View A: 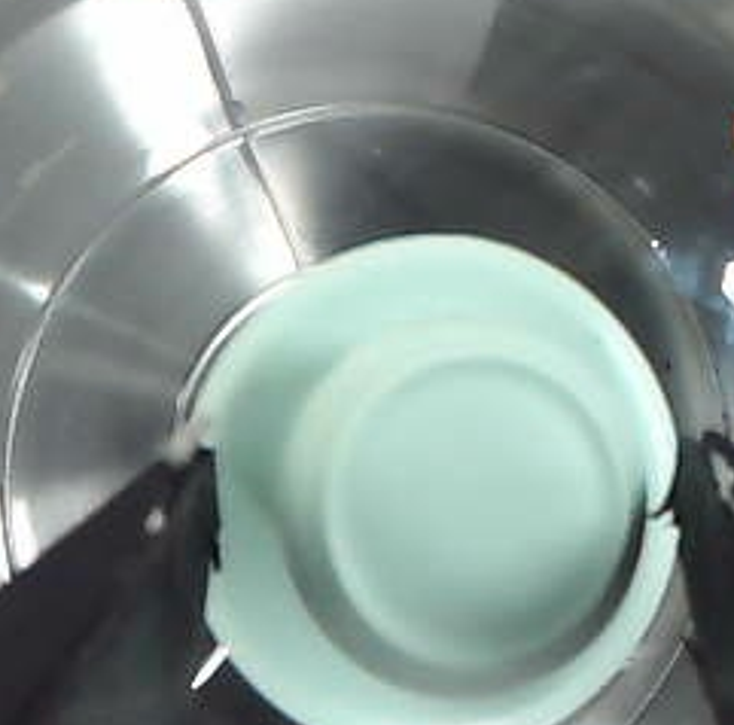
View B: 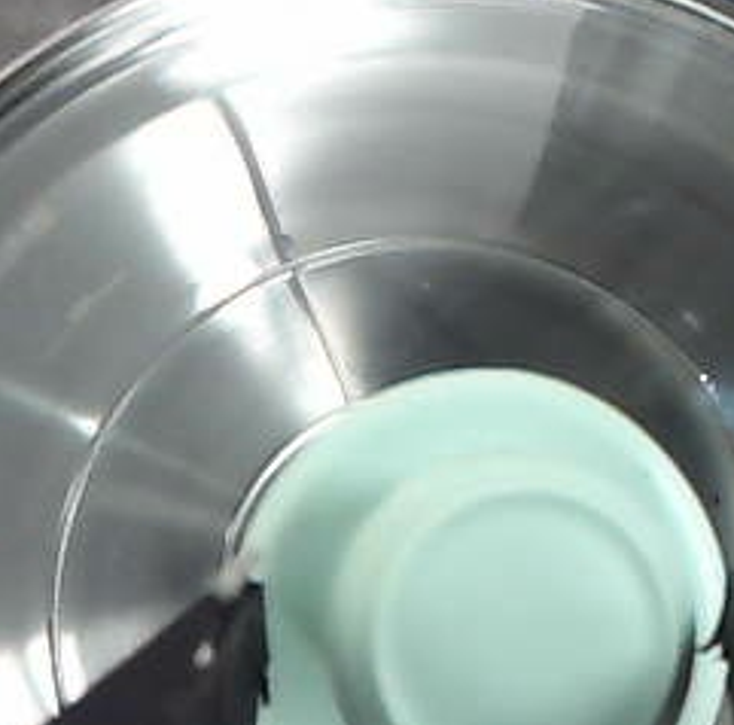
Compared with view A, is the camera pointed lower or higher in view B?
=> Higher
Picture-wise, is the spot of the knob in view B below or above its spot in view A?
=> Below
